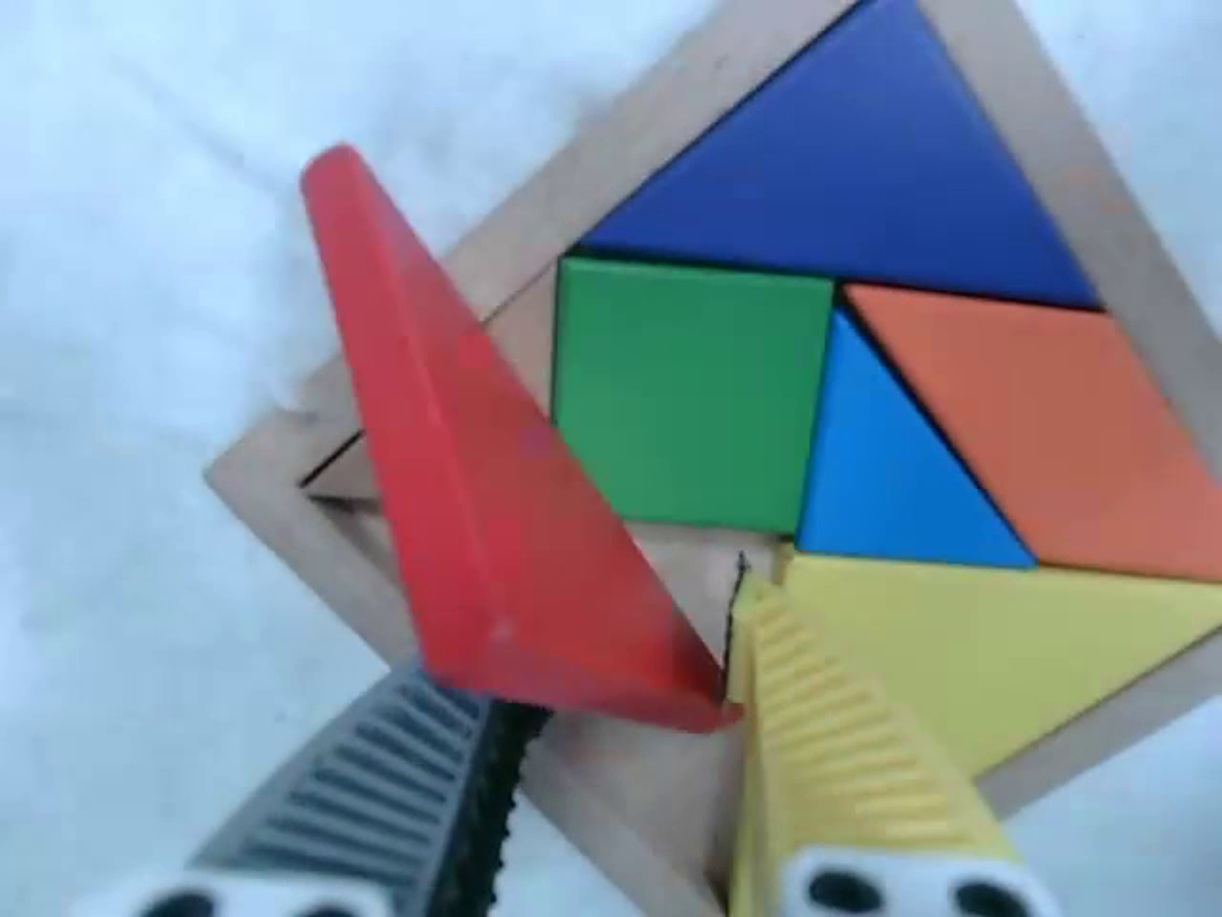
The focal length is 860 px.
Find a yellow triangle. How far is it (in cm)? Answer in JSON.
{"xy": [995, 639], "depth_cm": 12.5}
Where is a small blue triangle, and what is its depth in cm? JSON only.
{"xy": [888, 478], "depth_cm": 11.6}
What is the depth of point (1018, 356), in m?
0.110
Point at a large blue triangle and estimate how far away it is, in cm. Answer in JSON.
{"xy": [862, 174], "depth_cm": 10.5}
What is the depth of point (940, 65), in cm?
10.1
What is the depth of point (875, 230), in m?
0.107
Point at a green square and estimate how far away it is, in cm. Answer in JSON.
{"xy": [688, 390], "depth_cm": 11.4}
